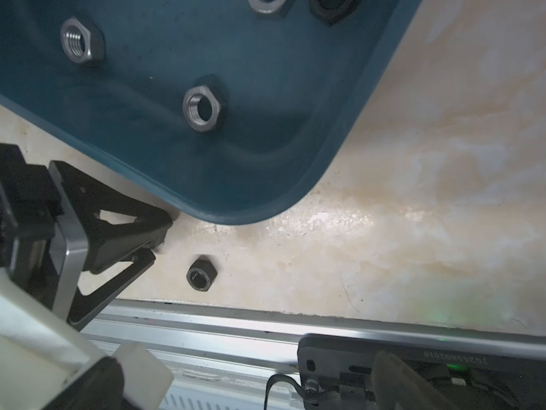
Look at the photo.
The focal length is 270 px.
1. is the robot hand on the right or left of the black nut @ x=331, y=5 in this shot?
left
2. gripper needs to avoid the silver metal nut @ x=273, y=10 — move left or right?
left
